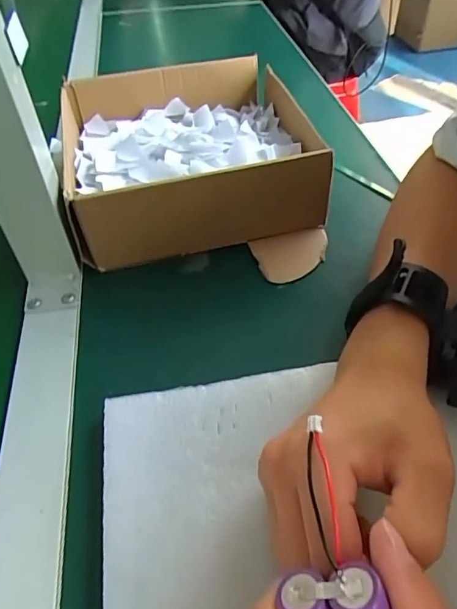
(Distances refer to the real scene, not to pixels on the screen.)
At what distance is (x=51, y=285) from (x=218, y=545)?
0.751ft

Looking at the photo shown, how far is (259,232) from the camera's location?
387 mm

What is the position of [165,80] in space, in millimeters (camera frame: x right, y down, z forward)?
(-64, -228, 472)

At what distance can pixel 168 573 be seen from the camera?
222mm

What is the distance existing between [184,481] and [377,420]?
112 mm

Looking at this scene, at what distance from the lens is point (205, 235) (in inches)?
14.69

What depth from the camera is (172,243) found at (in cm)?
37.0

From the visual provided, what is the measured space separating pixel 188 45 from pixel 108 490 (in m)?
1.008

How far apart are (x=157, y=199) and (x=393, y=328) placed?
18.4cm

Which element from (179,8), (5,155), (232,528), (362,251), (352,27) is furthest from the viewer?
(352,27)

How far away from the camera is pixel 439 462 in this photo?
0.610 ft

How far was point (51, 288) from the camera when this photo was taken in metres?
0.361

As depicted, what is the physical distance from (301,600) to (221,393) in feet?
0.455

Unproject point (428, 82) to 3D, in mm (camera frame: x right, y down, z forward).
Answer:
(981, -1092, 2278)

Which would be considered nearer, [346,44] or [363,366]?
[363,366]

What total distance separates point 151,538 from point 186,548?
0.058ft

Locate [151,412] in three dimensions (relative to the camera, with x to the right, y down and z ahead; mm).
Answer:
(-45, 64, 280)

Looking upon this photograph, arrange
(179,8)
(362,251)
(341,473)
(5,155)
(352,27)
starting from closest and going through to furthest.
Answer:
1. (341,473)
2. (5,155)
3. (362,251)
4. (179,8)
5. (352,27)

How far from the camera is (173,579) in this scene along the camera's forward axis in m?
0.220

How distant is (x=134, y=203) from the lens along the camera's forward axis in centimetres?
33.5

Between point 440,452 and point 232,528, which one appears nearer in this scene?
point 440,452

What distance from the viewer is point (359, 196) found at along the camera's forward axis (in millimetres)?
431

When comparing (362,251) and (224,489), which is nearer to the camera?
(224,489)
